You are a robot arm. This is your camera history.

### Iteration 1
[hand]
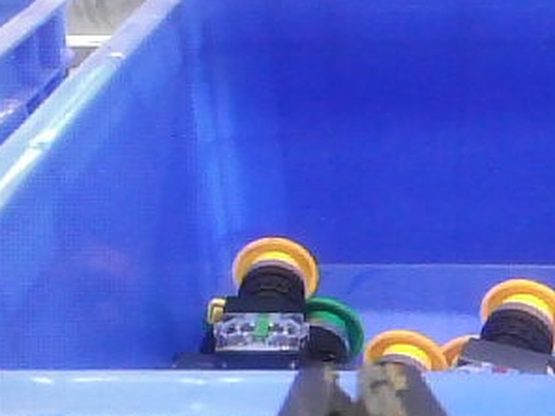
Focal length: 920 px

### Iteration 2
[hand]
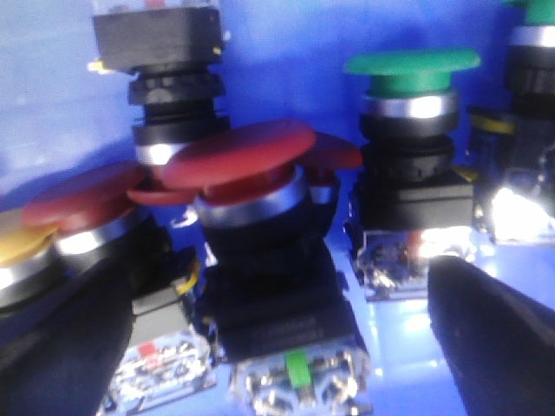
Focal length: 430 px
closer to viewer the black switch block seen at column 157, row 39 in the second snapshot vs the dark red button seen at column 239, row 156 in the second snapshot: dark red button
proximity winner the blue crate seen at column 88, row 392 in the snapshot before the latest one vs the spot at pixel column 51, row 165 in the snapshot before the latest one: blue crate seen at column 88, row 392 in the snapshot before the latest one
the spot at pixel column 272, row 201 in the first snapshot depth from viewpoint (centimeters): 48.7
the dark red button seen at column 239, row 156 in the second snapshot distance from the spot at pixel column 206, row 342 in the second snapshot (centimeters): 7.5
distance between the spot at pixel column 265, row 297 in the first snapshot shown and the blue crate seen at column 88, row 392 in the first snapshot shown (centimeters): 20.6
